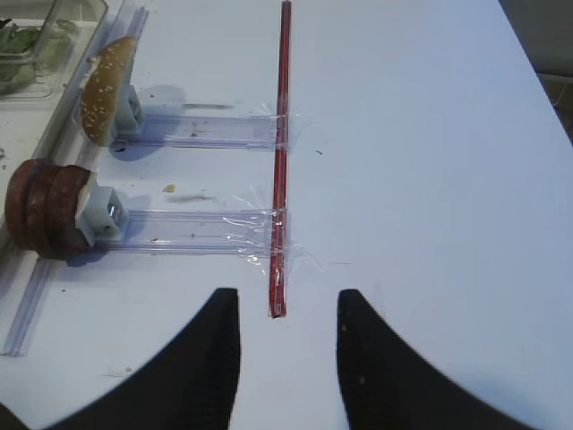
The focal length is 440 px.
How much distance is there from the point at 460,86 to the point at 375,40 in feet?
0.359

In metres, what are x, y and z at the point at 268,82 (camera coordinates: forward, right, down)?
(0.445, -0.021, -0.121)

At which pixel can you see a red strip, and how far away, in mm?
(281, 134), 402 mm

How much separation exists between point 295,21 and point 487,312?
0.375 meters

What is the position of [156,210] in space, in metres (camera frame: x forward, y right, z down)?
(0.347, -0.105, 0.007)

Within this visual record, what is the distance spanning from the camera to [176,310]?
11.78 inches

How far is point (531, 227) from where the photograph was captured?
351 mm

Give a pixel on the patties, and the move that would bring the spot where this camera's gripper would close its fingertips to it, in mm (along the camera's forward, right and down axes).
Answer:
[40,220], offset (158, -156, -21)

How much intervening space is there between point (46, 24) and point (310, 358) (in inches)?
18.28

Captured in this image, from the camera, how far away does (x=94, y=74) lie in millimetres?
321

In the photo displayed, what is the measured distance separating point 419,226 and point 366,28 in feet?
0.896

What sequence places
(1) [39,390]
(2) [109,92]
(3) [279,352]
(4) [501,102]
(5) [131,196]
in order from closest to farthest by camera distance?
1. (3) [279,352]
2. (1) [39,390]
3. (2) [109,92]
4. (5) [131,196]
5. (4) [501,102]

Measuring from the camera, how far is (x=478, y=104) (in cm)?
43.7

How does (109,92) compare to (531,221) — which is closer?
(109,92)

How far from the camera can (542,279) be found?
32.4cm

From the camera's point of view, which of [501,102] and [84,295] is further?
[501,102]

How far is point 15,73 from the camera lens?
0.421 meters

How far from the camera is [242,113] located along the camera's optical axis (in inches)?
16.44

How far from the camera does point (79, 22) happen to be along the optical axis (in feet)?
1.612
